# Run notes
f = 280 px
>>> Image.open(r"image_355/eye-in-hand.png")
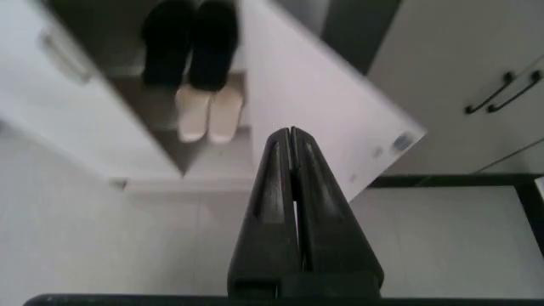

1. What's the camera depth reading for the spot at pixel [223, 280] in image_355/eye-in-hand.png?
around 0.905m
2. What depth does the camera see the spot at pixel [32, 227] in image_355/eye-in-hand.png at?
around 0.974m
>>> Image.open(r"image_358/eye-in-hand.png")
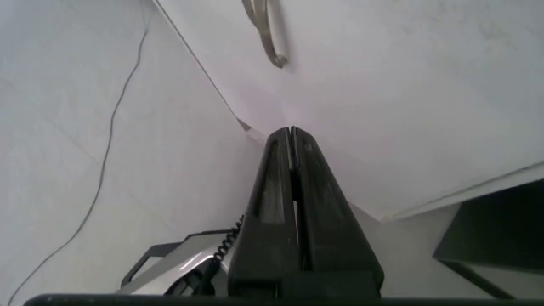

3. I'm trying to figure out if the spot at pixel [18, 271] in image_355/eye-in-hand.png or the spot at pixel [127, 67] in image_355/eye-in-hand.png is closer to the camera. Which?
the spot at pixel [127, 67] in image_355/eye-in-hand.png
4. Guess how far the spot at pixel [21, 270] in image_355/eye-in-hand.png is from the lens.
around 0.924m
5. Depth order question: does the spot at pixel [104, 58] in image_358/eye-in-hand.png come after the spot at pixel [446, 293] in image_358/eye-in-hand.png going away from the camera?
yes
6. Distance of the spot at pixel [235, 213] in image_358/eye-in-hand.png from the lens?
around 0.896m
